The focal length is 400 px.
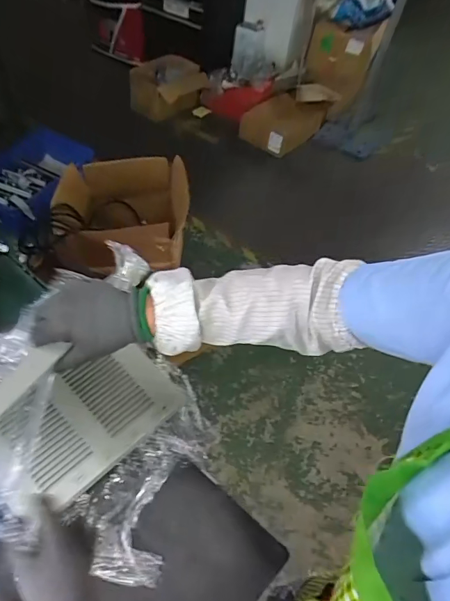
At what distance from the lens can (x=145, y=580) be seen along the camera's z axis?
1.809 feet

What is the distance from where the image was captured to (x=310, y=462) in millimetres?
1436

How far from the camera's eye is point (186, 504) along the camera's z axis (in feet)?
2.080

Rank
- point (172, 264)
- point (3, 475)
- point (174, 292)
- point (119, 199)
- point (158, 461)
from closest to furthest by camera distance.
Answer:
point (174, 292), point (3, 475), point (158, 461), point (172, 264), point (119, 199)

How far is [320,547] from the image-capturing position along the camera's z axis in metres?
1.275

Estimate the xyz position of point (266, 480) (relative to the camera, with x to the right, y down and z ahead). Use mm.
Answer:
(136, 630, 1369)

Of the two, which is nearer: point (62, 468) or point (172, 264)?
point (62, 468)

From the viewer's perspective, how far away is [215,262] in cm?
194.1

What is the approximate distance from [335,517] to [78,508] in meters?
1.049

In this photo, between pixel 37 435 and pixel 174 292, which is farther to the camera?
pixel 37 435

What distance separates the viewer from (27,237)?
1933 mm

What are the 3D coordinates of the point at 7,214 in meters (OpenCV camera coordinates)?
(-1.095, -0.426, 1.929)

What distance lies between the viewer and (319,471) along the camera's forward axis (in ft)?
4.642

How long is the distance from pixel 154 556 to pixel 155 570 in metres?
0.019

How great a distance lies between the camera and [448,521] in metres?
0.235

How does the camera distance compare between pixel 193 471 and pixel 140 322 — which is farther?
pixel 193 471

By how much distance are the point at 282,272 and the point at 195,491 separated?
42.1 centimetres

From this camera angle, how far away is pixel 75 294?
42.2cm

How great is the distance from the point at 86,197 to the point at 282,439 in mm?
1322

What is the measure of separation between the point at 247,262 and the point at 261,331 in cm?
156.9

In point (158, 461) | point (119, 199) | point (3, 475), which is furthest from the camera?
point (119, 199)

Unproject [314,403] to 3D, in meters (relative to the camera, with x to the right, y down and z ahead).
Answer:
(0.338, 0.409, 1.594)

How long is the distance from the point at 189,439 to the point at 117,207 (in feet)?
4.626
